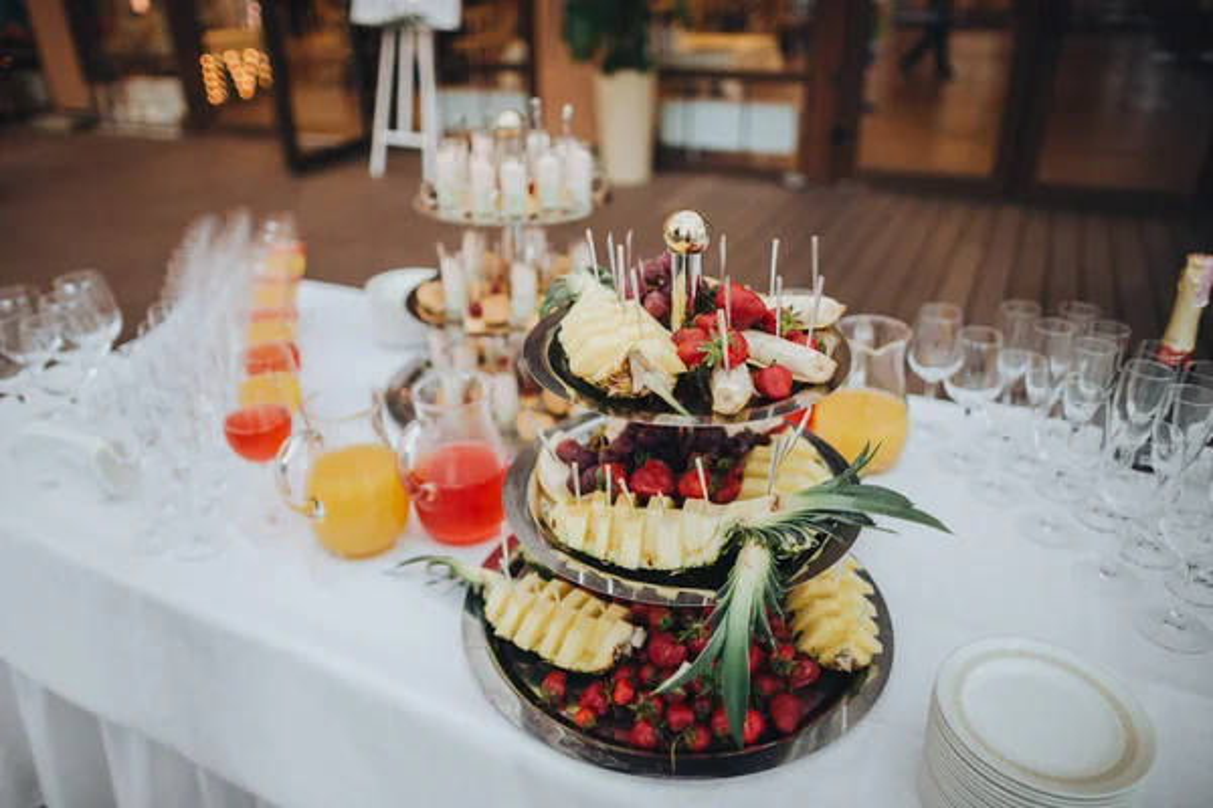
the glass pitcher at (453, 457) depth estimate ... 1.377 meters
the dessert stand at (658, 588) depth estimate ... 1.113 meters
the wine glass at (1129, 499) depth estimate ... 1.291 meters
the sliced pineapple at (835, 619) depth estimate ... 1.182 meters
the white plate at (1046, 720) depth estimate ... 1.029 meters
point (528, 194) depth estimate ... 1.659 meters
